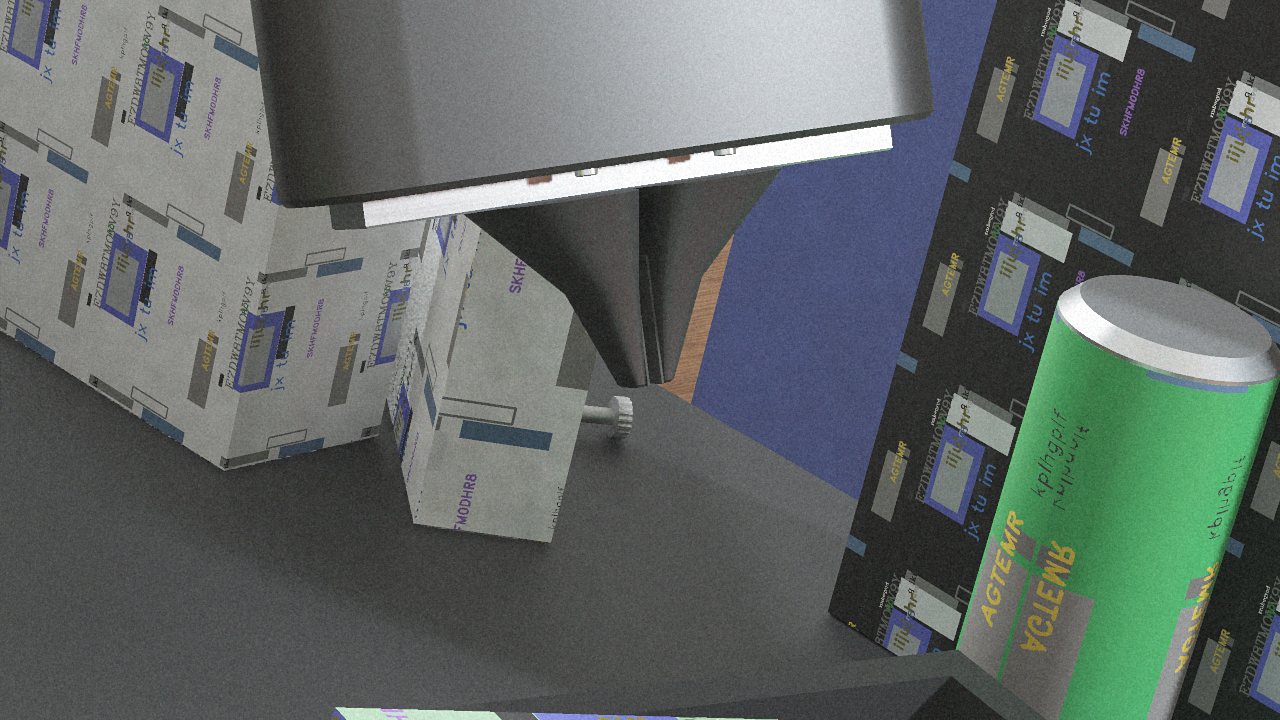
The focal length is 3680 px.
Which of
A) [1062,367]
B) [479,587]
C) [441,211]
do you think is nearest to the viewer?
[441,211]

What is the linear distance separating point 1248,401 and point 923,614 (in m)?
0.149

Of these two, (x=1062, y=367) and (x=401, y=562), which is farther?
(x=401, y=562)

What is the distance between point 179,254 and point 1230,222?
0.277m

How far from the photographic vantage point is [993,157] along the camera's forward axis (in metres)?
0.912

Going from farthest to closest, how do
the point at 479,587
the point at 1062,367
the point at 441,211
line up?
the point at 479,587 → the point at 1062,367 → the point at 441,211

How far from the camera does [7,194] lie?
1.003m

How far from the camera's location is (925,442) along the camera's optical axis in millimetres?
938

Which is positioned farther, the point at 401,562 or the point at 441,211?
the point at 401,562

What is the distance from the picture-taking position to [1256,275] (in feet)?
2.829

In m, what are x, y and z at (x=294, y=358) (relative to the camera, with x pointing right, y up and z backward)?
(-0.091, 0.000, -0.965)

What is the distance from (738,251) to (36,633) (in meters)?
1.839

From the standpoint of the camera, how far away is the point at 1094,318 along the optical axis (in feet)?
2.706

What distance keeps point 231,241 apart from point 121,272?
44 millimetres

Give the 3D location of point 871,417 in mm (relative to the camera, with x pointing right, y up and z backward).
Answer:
(165, -41, -2616)

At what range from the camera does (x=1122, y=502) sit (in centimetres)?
82.6

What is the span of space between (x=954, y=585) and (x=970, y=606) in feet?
0.237

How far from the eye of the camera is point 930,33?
2536 mm

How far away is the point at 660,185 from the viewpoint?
0.783 meters

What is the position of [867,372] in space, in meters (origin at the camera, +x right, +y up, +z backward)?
(0.162, -0.009, -2.613)

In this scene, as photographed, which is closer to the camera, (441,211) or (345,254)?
(441,211)

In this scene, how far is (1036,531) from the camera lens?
0.838 meters
